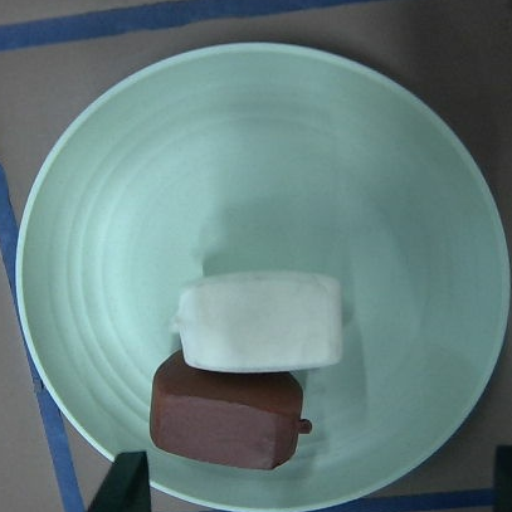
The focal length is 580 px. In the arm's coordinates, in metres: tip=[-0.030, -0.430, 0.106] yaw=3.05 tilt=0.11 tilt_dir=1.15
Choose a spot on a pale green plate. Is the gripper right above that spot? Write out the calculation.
Pale green plate: pixel (239, 155)
Spot straight below the gripper: (312, 377)
Gap right in the picture ≈ -0.029 m
Gap up in the picture ≈ 0.081 m
Picture right, in the arm's axes = (cos(yaw), sin(yaw)) = (cos(3.05), sin(3.05)) = (-0.996, 0.091)
Picture up, in the arm's axes = (-sin(yaw), cos(yaw)) = (-0.091, -0.996)
Move = gap right × picture right + gap up × picture up = -0.029 × (-0.996, 0.091) + 0.081 × (-0.091, -0.996) = (0.022, -0.083) m
Target = tip + move = (-0.030, -0.430) + (0.022, -0.083) = (-0.008, -0.513) m
Length of the move = √(0.022² + (-0.083)²) = 0.086 m
Lined up (within 0.02 m)? 0.086 ≥ 0.02, so no
